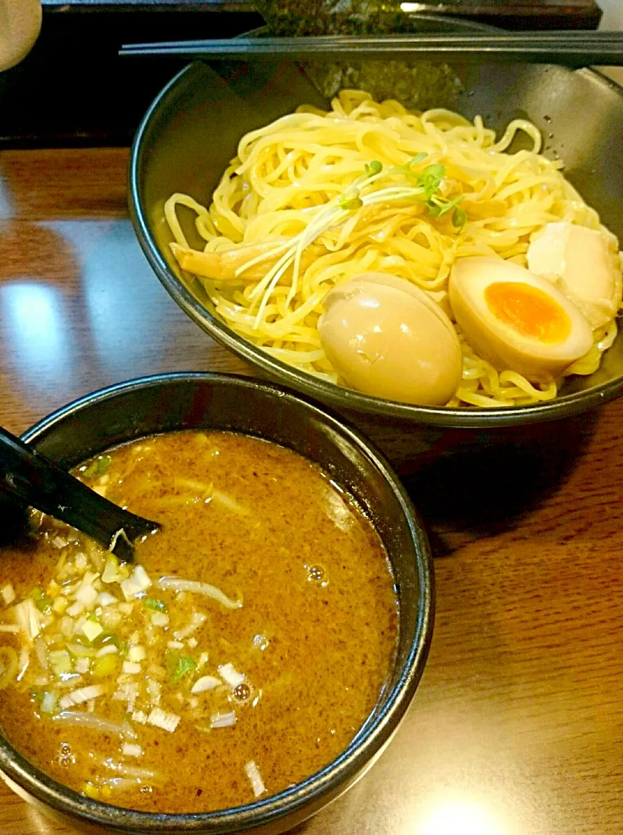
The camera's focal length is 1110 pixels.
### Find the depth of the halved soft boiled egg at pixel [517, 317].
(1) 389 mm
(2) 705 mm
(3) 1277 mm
(1) 389 mm

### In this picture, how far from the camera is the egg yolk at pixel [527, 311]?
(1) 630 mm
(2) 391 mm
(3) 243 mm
(2) 391 mm

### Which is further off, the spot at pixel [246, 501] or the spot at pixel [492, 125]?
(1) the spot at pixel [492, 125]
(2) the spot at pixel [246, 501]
(1) the spot at pixel [492, 125]

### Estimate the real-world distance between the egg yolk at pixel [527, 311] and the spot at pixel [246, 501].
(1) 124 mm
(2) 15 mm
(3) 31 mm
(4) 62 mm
(1) 124 mm

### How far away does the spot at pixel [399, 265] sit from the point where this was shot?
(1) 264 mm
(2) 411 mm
(2) 411 mm

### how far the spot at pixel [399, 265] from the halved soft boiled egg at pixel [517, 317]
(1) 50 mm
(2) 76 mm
(1) 50 mm

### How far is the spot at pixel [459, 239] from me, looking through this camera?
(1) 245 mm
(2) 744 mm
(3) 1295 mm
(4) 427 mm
(4) 427 mm

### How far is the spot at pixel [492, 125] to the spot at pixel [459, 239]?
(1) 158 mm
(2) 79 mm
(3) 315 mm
(2) 79 mm

